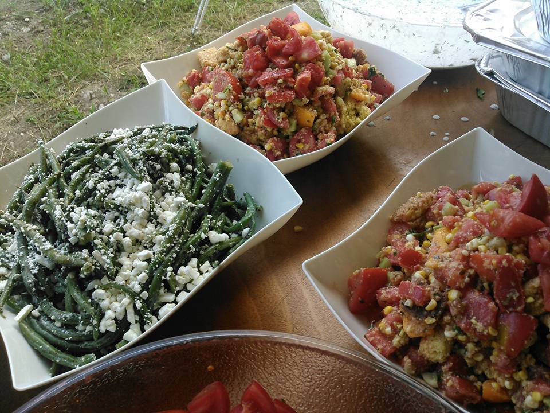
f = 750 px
Input: width check, the red tomato slice @ x=509, y=223 vs 1cm: is it wider
(yes/no)
Output: yes
Input: Tell me the distance from the viewpoint to the large white serving bowl @ x=375, y=55. Reply in plain English.
Output: I'd estimate 92.6cm.
Input: Please estimate the real-world length of the cornbread panzanella salad @ x=285, y=87, taking its longest visible dimension. Reply in plain English.
Output: About 23.4cm, I think.
Input: How long is the red tomato slice @ x=509, y=223 in reality? Reply in plain English.
Output: Best guess, 5.5cm.
Input: Is it the cornbread panzanella salad @ x=285, y=87 or the red tomato slice @ x=509, y=223 that's farther from the camera? Reply in plain English.
Output: The more distant is the cornbread panzanella salad.
